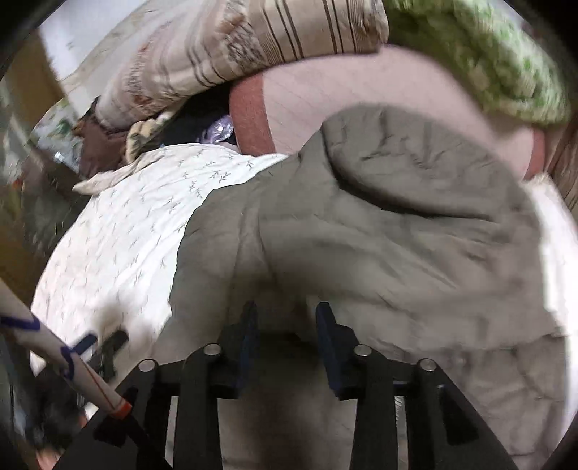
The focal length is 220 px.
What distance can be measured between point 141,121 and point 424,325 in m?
0.695

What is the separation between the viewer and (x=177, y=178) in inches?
16.71

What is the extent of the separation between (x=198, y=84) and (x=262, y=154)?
21.5cm

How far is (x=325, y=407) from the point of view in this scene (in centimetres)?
15.4

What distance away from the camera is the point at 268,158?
412 mm

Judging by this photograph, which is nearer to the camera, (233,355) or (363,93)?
(233,355)

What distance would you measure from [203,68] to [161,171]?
0.849 feet

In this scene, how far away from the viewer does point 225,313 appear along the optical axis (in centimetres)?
17.8

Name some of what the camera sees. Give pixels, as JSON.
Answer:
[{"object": "jacket", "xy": [361, 235]}]

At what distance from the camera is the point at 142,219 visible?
39.1 centimetres

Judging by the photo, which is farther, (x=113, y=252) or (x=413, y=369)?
(x=113, y=252)

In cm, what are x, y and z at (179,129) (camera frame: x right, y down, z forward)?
(-27.4, -30.8, 46.6)

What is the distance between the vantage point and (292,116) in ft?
1.189

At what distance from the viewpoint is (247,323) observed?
0.095 metres

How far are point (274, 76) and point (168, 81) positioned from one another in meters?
0.230

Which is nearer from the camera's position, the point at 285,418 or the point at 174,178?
the point at 285,418

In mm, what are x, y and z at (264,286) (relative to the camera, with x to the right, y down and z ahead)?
(-17, 32, 184)

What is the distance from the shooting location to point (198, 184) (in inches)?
15.94
